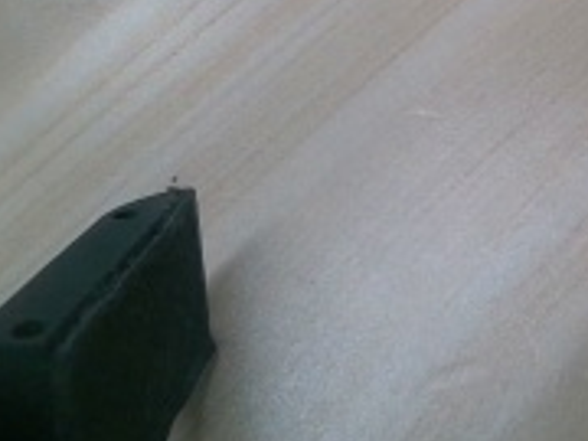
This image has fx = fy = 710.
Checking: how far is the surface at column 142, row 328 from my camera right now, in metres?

The surface at column 142, row 328 sits about 0.078 m away.

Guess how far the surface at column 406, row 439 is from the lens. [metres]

That's 0.097 m.

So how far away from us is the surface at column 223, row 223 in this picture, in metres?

Somewhere near 0.116 m.

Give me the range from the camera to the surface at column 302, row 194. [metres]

Approximately 0.116 m.

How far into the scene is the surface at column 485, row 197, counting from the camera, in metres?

I'd say 0.111 m.

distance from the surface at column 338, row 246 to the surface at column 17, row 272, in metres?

About 0.049 m apart.

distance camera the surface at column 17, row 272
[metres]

0.117 m from the camera.

